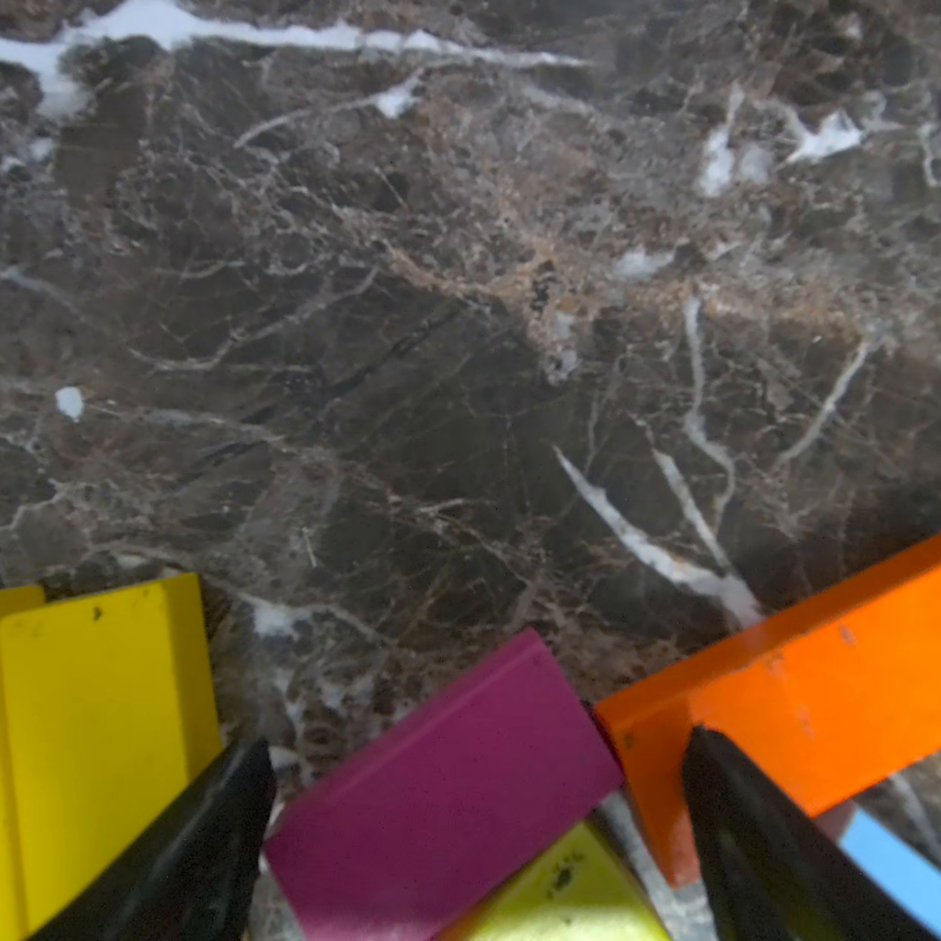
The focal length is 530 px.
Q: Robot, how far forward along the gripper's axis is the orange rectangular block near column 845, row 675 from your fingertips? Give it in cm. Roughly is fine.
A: 1
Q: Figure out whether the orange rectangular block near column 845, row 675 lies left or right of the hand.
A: right
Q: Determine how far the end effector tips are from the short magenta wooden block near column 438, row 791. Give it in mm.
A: 8
